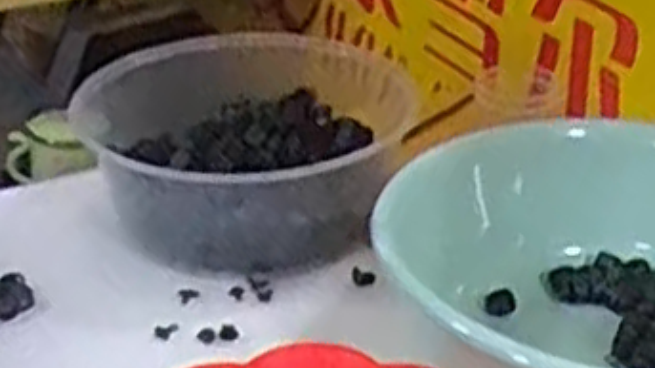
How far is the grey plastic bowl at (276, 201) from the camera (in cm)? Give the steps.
Opposite edges: (66, 113), (417, 113)
Real size ≈ 25.8 cm
Apparent size = 417 - 66 = 351 px
Focal length ≈ 1230 px
Distance from the camera = focal length × real size / apparent size = 1230 × 25.8 / 351 = 90.4 cm
